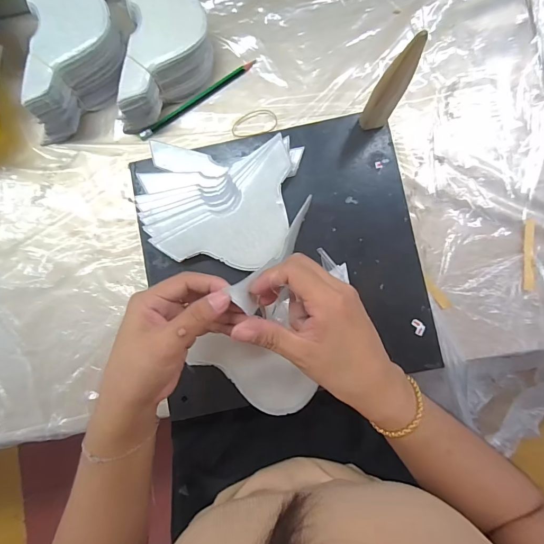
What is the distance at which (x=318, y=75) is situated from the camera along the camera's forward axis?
447 millimetres

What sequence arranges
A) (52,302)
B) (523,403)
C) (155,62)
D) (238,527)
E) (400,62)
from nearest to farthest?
(238,527) < (400,62) < (155,62) < (52,302) < (523,403)

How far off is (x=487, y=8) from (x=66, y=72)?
19.50 inches

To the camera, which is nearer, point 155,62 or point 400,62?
point 400,62

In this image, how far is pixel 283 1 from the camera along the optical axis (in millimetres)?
446

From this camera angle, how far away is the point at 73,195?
0.437 m

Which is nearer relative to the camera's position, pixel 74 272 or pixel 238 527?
pixel 238 527

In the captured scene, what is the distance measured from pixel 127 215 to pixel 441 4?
1.504ft

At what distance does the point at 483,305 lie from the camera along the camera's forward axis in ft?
1.425

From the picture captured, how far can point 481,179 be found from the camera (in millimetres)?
445

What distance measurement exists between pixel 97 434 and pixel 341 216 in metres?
0.315

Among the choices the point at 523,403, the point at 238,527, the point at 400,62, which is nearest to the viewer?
the point at 238,527

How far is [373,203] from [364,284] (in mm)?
93

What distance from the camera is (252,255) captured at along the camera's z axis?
40.1 centimetres

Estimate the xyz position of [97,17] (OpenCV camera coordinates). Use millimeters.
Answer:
(-187, -273, 374)

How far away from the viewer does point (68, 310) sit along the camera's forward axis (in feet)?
1.405

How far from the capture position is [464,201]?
17.22 inches

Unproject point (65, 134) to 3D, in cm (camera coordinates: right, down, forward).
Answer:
(-25.2, -16.8, 42.9)

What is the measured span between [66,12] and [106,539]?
0.495 m

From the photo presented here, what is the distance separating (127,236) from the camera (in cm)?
43.8

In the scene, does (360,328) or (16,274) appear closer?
(360,328)

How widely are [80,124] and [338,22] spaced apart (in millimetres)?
346

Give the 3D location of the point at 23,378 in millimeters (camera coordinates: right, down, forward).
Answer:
(-293, 125, 425)
